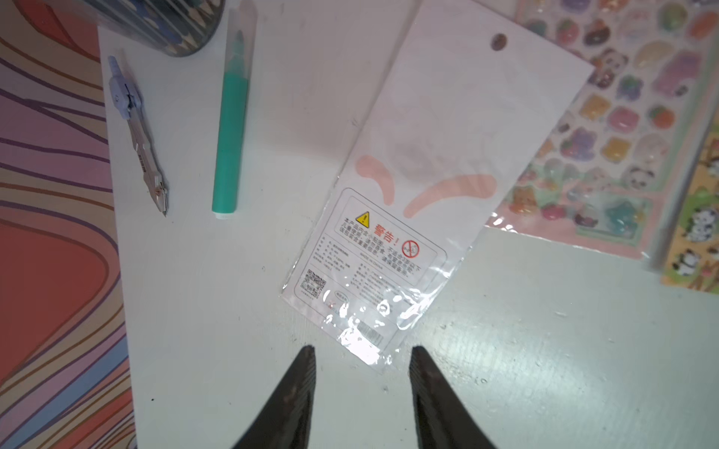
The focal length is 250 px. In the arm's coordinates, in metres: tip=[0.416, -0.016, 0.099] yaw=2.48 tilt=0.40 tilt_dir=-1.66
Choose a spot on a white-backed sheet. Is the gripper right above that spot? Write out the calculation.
White-backed sheet: pixel (407, 175)
Where the gripper would land: (387, 278)
Offset right in the image: about 0.014 m
Offset up in the image: about 0.068 m
Image right, in the arm's axes = (cos(yaw), sin(yaw)) = (cos(2.48), sin(2.48)) = (-0.789, 0.614)
Image up, in the arm's axes = (-sin(yaw), cos(yaw)) = (-0.614, -0.789)
Move = offset right * image right + offset up * image up = 0.014 * (-0.789, 0.614) + 0.068 * (-0.614, -0.789) = (-0.053, -0.045) m
New position = tip + move = (0.416, -0.016) + (-0.053, -0.045) = (0.363, -0.061) m
Length of the move = sqrt((-0.053)^2 + (-0.045)^2) = 0.070 m
Lined up (within 0.02 m)? 0.070 >= 0.02, so no
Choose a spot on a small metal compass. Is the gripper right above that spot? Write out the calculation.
Small metal compass: pixel (136, 128)
Where the gripper would land: (387, 278)
Offset right in the image: about -0.208 m
Offset up in the image: about 0.108 m
Image right, in the arm's axes = (cos(yaw), sin(yaw)) = (cos(2.48), sin(2.48)) = (-0.789, 0.614)
Image up, in the arm's axes = (-sin(yaw), cos(yaw)) = (-0.614, -0.789)
Move = offset right * image right + offset up * image up = -0.208 * (-0.789, 0.614) + 0.108 * (-0.614, -0.789) = (0.098, -0.213) m
New position = tip + move = (0.416, -0.016) + (0.098, -0.213) = (0.514, -0.229) m
Length of the move = sqrt(0.098^2 + (-0.213)^2) = 0.234 m
Lined up (within 0.02 m)? 0.234 >= 0.02, so no
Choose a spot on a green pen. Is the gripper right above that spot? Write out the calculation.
Green pen: pixel (229, 128)
Where the gripper would land: (387, 278)
Offset right in the image: about -0.113 m
Offset up in the image: about 0.101 m
Image right, in the arm's axes = (cos(yaw), sin(yaw)) = (cos(2.48), sin(2.48)) = (-0.789, 0.614)
Image up, in the arm's axes = (-sin(yaw), cos(yaw)) = (-0.614, -0.789)
Move = offset right * image right + offset up * image up = -0.113 * (-0.789, 0.614) + 0.101 * (-0.614, -0.789) = (0.027, -0.149) m
New position = tip + move = (0.416, -0.016) + (0.027, -0.149) = (0.443, -0.165) m
Length of the move = sqrt(0.027^2 + (-0.149)^2) = 0.151 m
Lined up (within 0.02 m)? 0.151 >= 0.02, so no
